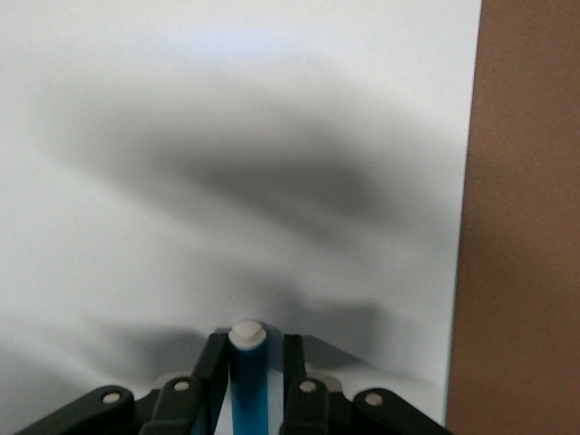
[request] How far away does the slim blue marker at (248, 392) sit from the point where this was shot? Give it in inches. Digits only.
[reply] 6.1
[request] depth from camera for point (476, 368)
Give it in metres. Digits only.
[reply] 0.166
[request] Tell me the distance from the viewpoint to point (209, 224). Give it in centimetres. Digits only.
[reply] 15.2
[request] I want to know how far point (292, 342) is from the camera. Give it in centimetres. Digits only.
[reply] 14.9
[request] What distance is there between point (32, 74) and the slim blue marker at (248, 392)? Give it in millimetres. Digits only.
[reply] 147
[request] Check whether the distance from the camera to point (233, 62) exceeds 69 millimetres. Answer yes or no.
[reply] yes
